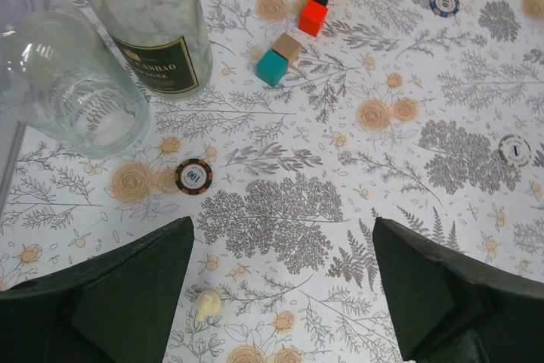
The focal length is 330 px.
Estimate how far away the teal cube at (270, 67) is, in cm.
36.4
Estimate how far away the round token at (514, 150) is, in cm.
41.2
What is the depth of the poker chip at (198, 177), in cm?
34.7
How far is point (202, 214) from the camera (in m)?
0.341
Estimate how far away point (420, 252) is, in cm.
10.0
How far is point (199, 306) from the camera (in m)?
0.289
